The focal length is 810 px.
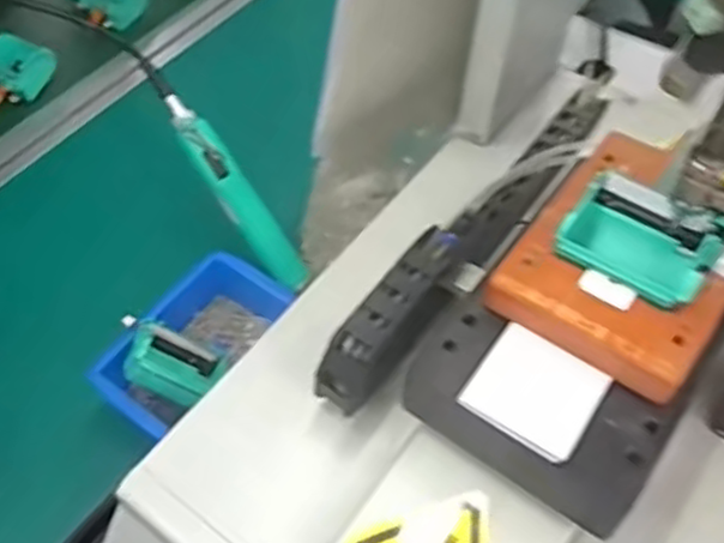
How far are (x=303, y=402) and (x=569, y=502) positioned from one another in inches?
6.14

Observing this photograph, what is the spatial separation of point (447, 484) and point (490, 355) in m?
0.074

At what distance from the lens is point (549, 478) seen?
430 mm

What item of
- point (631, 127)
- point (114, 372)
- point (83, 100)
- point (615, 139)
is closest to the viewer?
point (615, 139)

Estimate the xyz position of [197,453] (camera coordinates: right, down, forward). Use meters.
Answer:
(-0.095, 0.105, 0.462)

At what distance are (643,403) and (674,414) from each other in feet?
0.047

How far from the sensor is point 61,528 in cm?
54.6

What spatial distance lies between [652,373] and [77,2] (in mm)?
763

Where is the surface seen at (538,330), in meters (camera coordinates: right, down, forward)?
(0.088, 0.029, 0.429)

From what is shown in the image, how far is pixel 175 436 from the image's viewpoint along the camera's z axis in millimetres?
470

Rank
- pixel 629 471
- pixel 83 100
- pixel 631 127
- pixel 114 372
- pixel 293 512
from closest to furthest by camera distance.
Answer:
1. pixel 629 471
2. pixel 293 512
3. pixel 114 372
4. pixel 631 127
5. pixel 83 100

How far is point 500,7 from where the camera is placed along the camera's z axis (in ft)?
1.775

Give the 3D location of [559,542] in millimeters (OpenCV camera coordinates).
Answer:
(97, 136, 432)

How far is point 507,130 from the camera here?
2.105ft

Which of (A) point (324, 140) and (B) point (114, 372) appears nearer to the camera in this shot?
(B) point (114, 372)

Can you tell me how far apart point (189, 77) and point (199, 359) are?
399 millimetres

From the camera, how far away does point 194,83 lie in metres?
0.869

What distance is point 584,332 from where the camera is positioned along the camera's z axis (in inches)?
16.50

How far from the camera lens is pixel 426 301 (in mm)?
503

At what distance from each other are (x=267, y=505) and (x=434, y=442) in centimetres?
9.8

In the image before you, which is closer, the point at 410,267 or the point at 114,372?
the point at 410,267

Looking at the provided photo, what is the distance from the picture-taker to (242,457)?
1.518 feet

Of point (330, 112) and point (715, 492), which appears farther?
point (330, 112)
